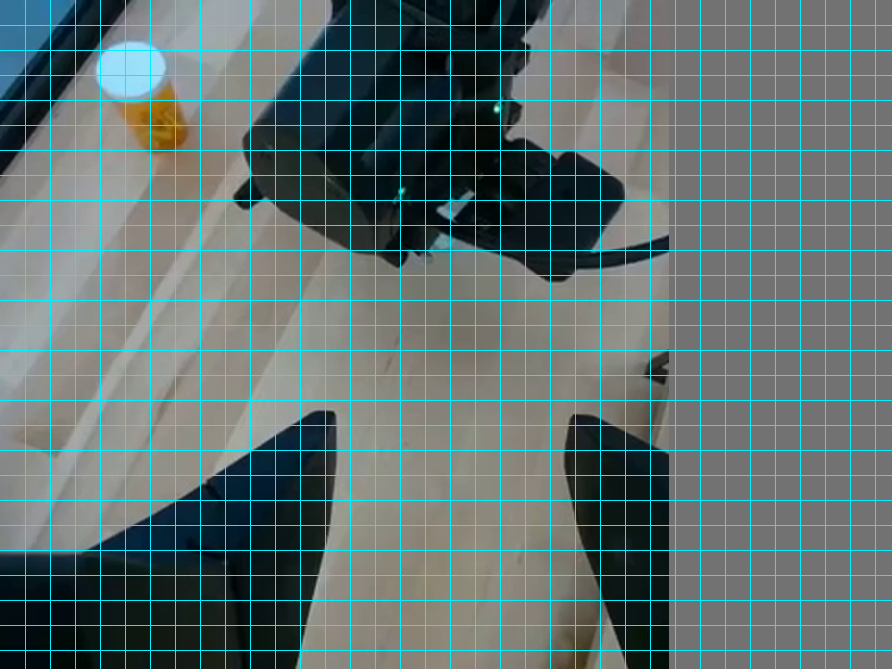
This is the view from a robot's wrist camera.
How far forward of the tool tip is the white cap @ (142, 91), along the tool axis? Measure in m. about 0.328 m
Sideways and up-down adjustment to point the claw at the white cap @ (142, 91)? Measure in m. left: 0.181 m, up: 0.075 m
